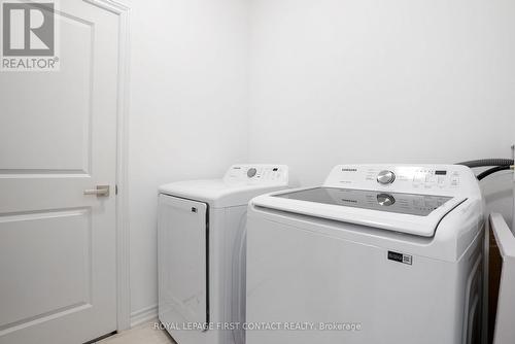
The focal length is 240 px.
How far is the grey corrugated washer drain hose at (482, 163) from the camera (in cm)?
110.7
